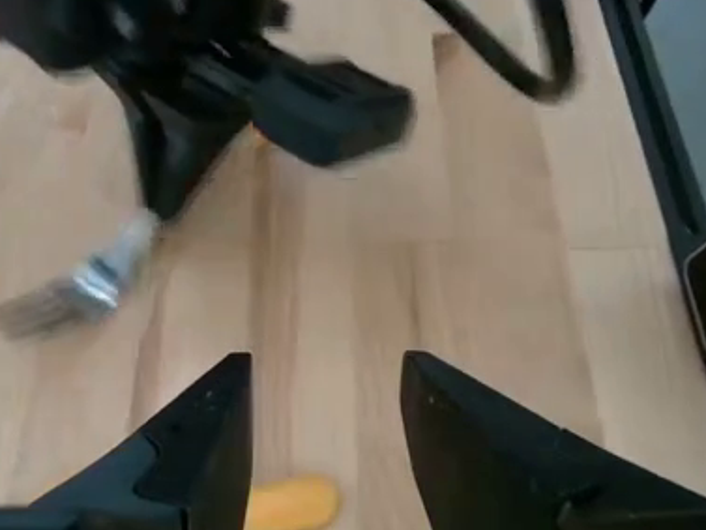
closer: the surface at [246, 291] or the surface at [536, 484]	the surface at [536, 484]
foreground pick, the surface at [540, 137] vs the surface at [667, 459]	the surface at [667, 459]
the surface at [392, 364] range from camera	26.1 cm
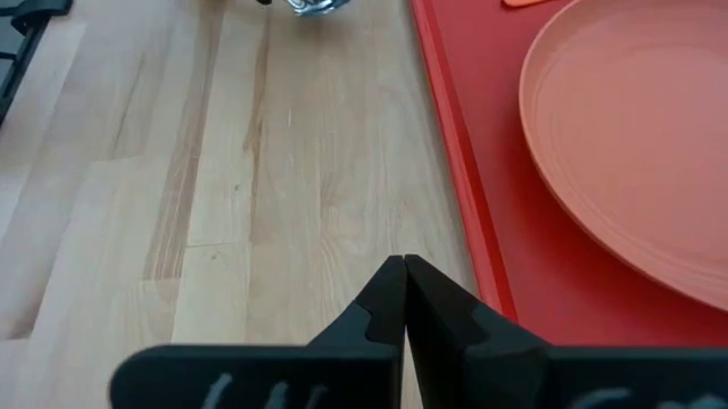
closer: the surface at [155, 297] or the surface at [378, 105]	the surface at [155, 297]
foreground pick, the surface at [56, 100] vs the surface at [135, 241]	the surface at [135, 241]
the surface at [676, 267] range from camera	19.8 cm
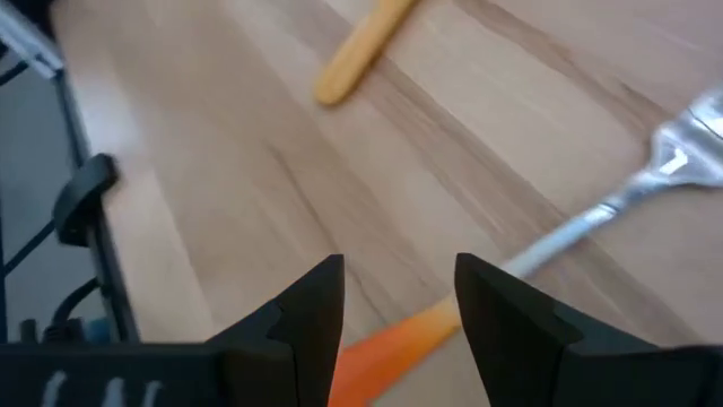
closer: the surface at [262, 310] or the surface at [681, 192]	the surface at [262, 310]
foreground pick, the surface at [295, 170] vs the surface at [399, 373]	the surface at [399, 373]
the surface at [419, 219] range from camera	14.3 cm
